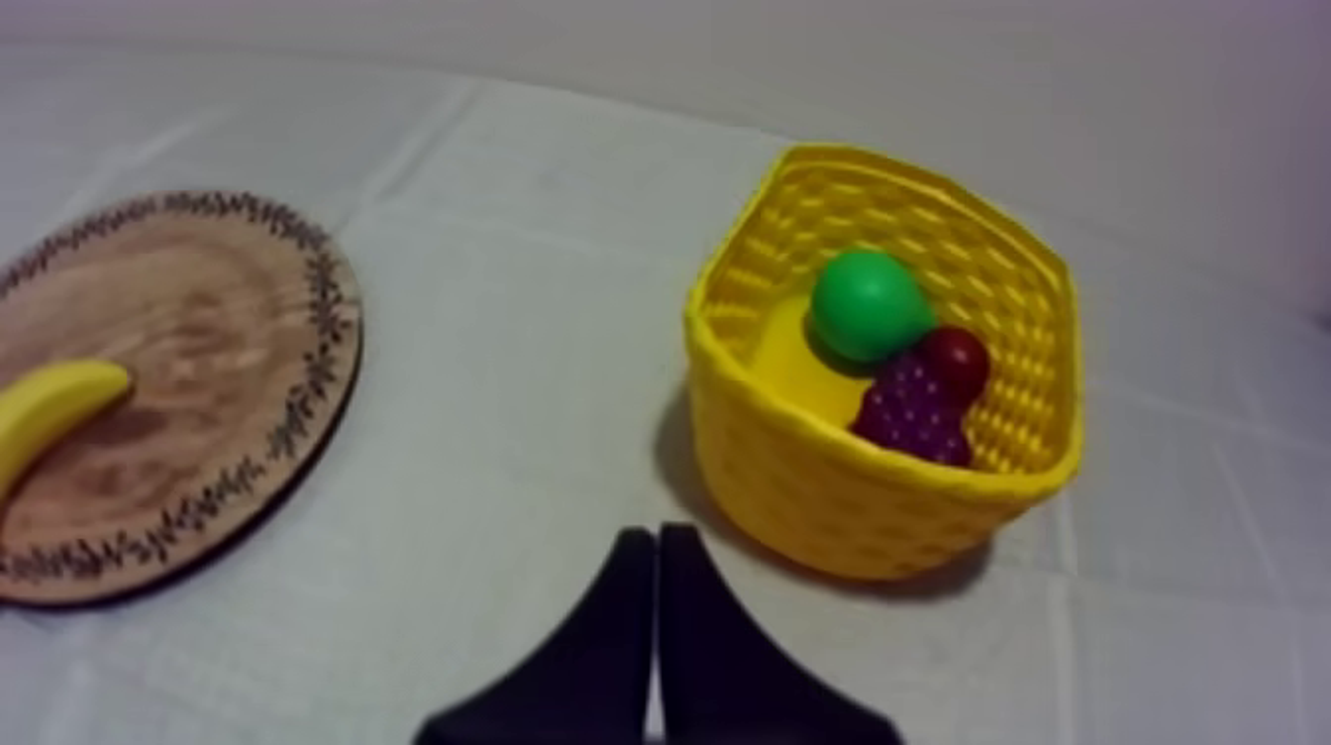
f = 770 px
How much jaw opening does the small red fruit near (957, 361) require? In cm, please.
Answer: 4.3 cm
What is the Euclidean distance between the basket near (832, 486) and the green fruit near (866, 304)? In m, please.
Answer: 0.157 m
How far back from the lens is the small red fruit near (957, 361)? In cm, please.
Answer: 40.1 cm
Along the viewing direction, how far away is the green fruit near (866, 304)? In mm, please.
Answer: 416 mm
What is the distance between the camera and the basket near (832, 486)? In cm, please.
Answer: 28.9 cm
